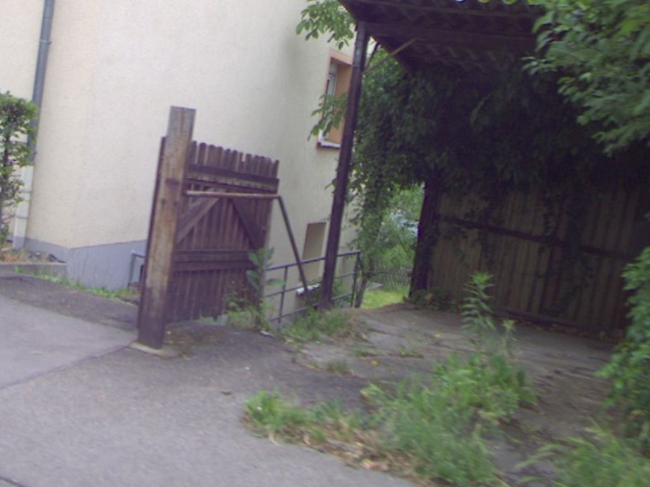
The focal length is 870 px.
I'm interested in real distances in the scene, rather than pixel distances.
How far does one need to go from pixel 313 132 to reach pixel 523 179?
335cm

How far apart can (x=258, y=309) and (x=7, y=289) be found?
182 cm

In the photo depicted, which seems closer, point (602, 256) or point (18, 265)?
point (18, 265)

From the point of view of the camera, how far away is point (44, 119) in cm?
811

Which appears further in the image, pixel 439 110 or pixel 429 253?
pixel 429 253

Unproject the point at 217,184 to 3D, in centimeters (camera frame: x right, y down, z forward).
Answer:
(-72, -38, 579)

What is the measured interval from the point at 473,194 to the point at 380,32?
164 inches

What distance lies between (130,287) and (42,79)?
2125 mm

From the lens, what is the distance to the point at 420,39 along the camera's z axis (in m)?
7.40

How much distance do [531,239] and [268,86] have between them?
149 inches

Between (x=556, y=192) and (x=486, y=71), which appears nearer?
(x=486, y=71)

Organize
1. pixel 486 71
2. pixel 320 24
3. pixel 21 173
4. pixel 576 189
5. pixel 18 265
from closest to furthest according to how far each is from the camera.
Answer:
pixel 18 265, pixel 21 173, pixel 486 71, pixel 576 189, pixel 320 24

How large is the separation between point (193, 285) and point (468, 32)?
3225 mm

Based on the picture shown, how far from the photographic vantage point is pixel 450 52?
876cm

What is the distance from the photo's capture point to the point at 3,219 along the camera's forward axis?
7485mm

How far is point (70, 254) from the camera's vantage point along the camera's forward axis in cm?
810

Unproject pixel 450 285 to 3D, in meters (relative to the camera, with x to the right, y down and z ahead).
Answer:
(1.49, 0.48, 11.49)

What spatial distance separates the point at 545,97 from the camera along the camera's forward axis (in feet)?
28.9

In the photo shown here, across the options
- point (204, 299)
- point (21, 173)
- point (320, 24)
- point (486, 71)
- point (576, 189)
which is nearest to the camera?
point (204, 299)

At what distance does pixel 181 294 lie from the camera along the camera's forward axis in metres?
5.60

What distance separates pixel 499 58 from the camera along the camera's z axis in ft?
27.9

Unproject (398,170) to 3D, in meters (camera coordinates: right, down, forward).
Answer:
(0.80, -0.82, 10.45)

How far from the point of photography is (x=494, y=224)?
1121 cm
